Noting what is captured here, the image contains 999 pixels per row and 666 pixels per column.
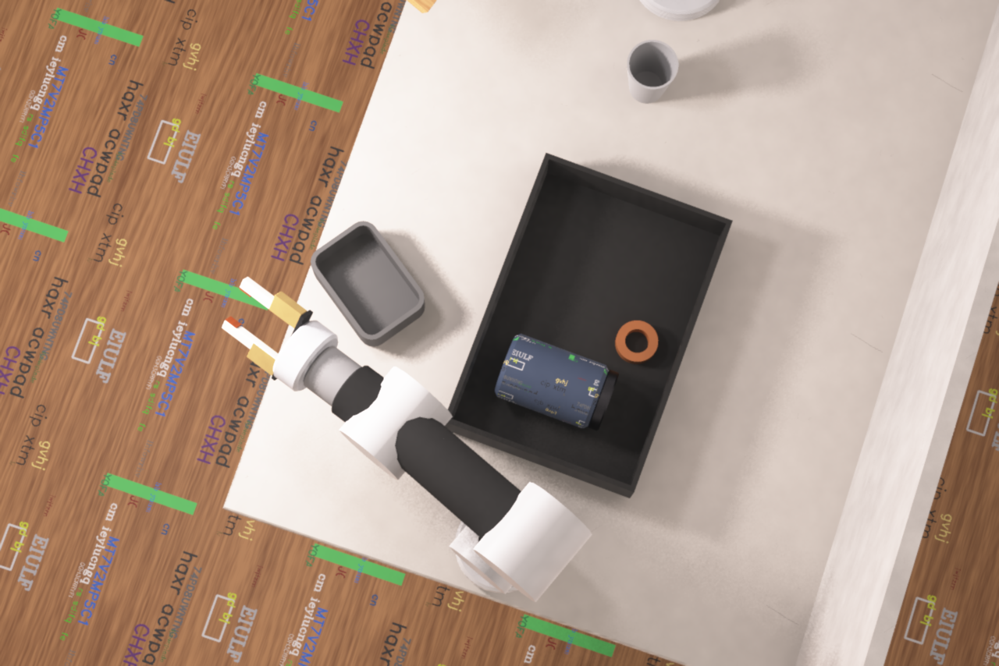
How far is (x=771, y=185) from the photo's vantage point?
287.9 centimetres

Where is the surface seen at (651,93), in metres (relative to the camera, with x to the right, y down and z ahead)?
(0.200, -0.317, 2.824)

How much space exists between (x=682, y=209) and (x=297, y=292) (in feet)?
3.415

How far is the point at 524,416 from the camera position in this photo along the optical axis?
9.232 feet

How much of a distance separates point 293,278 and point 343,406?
1.169 m

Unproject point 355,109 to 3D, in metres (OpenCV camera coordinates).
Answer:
(-0.250, -0.388, 3.719)

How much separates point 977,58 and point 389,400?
3.251 feet

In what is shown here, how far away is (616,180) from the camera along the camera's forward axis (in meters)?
2.799

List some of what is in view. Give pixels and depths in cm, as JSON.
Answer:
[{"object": "jar", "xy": [556, 382], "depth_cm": 273.5}, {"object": "cup", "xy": [651, 70], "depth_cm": 289.7}]

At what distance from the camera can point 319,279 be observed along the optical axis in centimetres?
280.1

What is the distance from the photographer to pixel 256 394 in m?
3.626

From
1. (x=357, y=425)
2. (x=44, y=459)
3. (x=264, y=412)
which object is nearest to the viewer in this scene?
(x=357, y=425)

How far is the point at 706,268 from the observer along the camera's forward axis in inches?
112.34

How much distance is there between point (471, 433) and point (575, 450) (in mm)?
147

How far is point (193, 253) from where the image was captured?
3668 millimetres

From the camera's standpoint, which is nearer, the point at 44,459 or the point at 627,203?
the point at 627,203

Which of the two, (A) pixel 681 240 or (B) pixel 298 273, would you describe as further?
(B) pixel 298 273

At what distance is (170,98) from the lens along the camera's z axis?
371.8 cm
